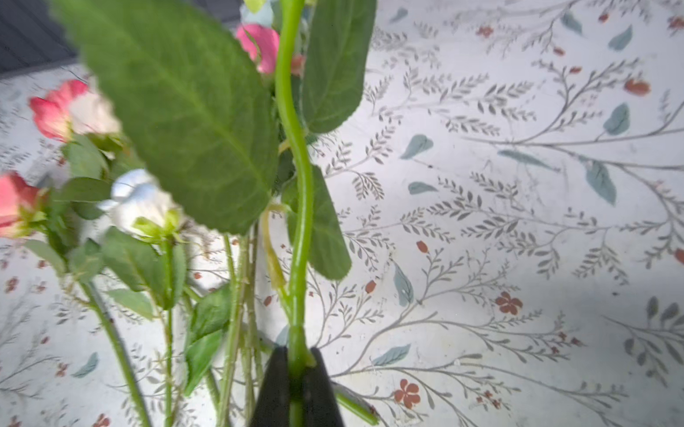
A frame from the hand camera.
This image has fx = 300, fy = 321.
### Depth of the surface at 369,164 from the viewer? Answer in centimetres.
Roughly 27.8 centimetres.

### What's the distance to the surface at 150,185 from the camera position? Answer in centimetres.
Roughly 22.9 centimetres.

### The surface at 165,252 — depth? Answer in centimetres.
About 24.5 centimetres.

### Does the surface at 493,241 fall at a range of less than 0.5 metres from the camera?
yes

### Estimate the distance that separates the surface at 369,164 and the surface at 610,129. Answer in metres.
Straight line: 0.185 metres.

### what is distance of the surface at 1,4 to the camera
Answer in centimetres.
I'd say 36.2 centimetres.

